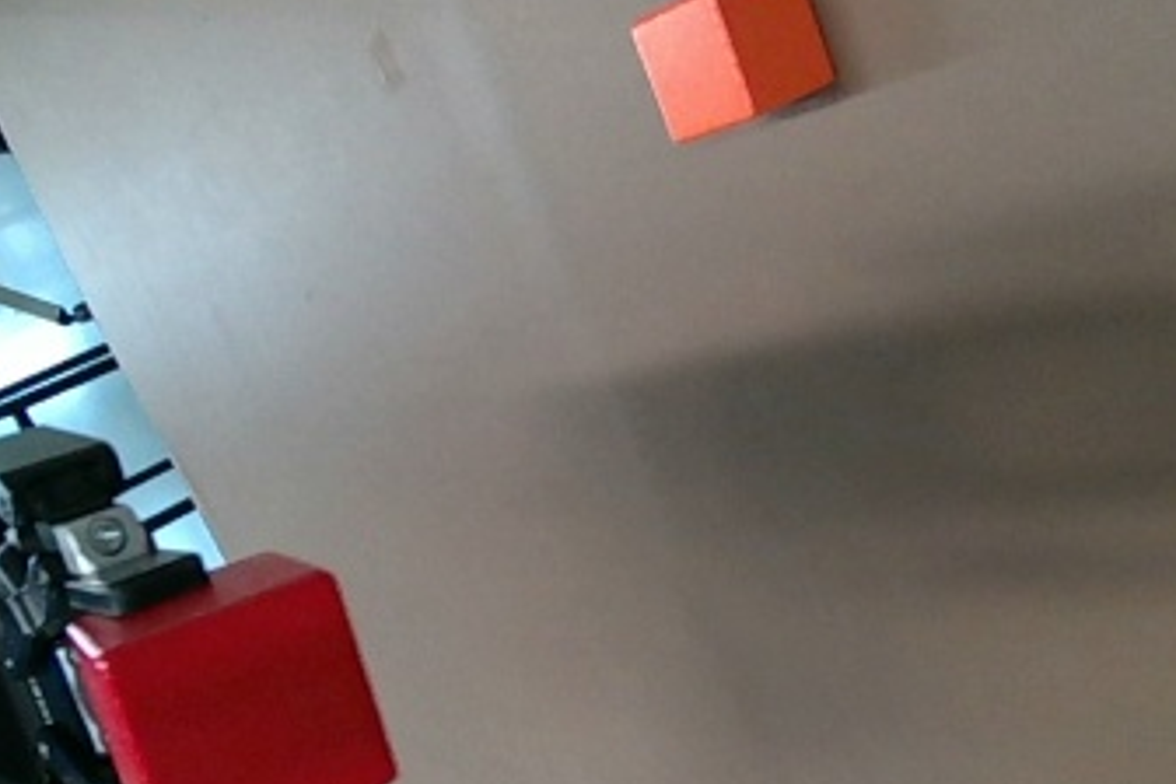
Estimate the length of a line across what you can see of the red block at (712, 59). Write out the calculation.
True size ≈ 6.7 cm
Edges: (653, 82), (817, 19)
Apparent size = √((817 - 653)² + (82 - 19)²) = 176 px
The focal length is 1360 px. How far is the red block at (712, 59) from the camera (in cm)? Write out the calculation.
Depth = focal length × true size / apparent size = 1360 × 6.7 / 176 = 51.8 cm
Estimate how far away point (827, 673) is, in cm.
73.2
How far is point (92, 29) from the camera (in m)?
1.033
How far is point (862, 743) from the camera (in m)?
0.737
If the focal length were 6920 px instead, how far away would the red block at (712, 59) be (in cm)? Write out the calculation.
Depth = focal length × true size / apparent size = 6920 × 6.7 / 176 = 263.4 cm
